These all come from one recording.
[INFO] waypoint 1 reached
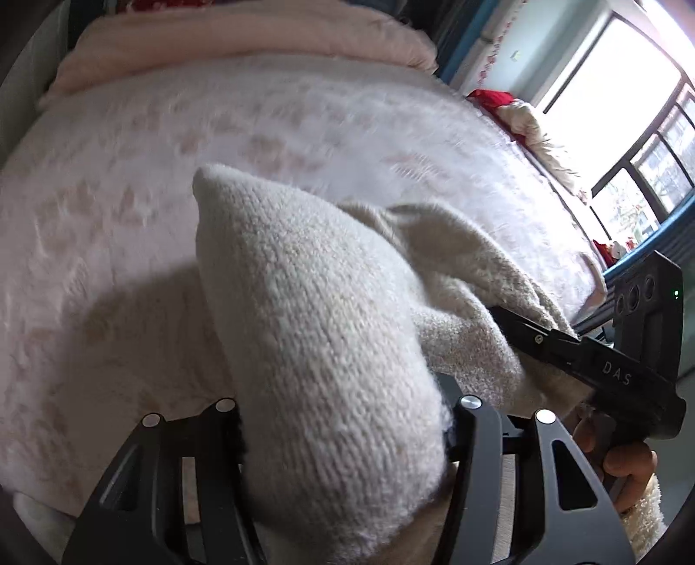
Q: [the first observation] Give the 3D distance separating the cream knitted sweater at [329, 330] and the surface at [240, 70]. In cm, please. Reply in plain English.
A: The cream knitted sweater at [329, 330] and the surface at [240, 70] are 79.8 centimetres apart.
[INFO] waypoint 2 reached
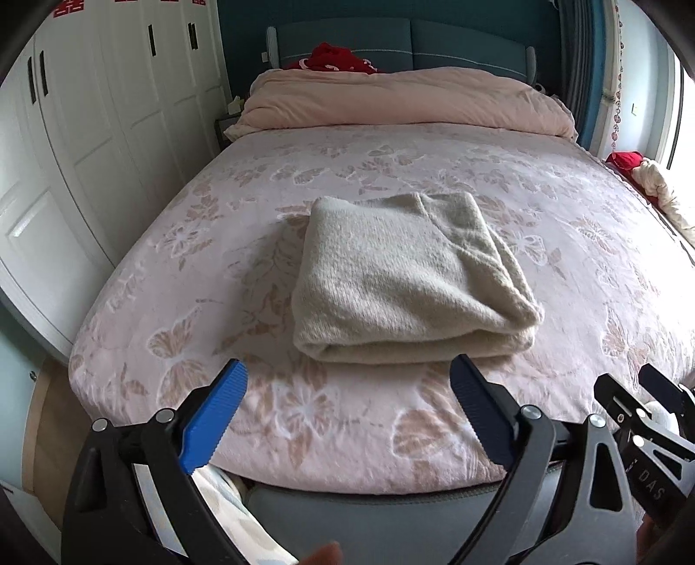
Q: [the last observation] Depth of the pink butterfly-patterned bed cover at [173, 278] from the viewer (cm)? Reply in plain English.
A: The range from the camera to the pink butterfly-patterned bed cover at [173, 278] is 35.6 centimetres.
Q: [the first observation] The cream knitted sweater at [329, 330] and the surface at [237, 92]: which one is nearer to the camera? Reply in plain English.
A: The nearer to the camera, of the cream knitted sweater at [329, 330] and the surface at [237, 92], is the cream knitted sweater at [329, 330].
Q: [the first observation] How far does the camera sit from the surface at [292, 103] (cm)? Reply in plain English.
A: Looking through the camera, the surface at [292, 103] is about 46.0 centimetres away.
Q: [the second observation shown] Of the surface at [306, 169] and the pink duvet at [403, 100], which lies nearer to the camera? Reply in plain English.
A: In the comparison between the surface at [306, 169] and the pink duvet at [403, 100], the closer to the camera is the surface at [306, 169].
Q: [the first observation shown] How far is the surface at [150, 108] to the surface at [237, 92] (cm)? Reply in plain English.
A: Measured in 3D, the distance from the surface at [150, 108] to the surface at [237, 92] is 19.8 centimetres.
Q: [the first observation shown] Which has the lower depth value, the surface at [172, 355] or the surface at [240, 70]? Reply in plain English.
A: Of the surface at [172, 355] and the surface at [240, 70], nearest the camera position is the surface at [172, 355].
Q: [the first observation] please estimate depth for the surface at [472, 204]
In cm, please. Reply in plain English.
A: Measured from the camera, the surface at [472, 204] is 45.1 centimetres away.
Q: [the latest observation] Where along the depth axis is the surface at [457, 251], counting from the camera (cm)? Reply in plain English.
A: The distance from the camera to the surface at [457, 251] comes out to 27.8 centimetres.
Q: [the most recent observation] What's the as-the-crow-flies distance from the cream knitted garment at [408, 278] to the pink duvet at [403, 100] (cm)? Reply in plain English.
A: The Euclidean distance from the cream knitted garment at [408, 278] to the pink duvet at [403, 100] measures 94.0 centimetres.
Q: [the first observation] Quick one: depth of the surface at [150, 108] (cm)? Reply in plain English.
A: The camera depth at the surface at [150, 108] is 34.9 centimetres.
